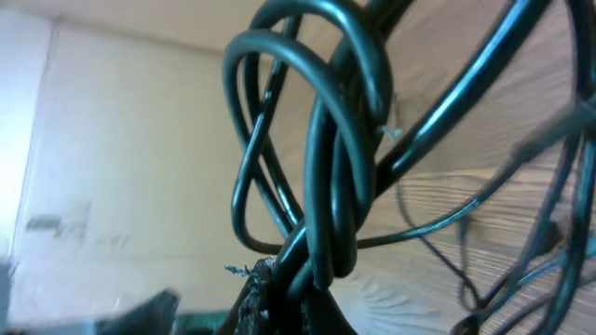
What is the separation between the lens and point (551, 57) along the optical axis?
25.6 centimetres

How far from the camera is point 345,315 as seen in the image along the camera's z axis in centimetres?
54.3

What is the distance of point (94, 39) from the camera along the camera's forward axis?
2.815 ft

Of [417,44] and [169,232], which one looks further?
[169,232]

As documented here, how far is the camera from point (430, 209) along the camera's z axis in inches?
14.62

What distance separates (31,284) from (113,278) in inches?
7.10

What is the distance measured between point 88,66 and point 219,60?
0.367 m

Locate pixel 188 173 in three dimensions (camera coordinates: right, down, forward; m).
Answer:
(-0.319, 0.023, 0.902)

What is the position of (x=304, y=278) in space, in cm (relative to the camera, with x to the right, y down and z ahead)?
(0.2, 2.4, 6.5)

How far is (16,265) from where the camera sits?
2.459 ft

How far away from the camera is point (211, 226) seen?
0.907 meters

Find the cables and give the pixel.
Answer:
(326,187)

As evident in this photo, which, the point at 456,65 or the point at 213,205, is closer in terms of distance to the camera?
the point at 456,65

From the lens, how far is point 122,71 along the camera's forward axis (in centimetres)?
87.3

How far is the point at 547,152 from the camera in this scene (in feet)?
0.836

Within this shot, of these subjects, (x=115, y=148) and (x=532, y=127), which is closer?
(x=532, y=127)

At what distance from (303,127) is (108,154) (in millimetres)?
550

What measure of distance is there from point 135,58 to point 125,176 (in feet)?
1.149
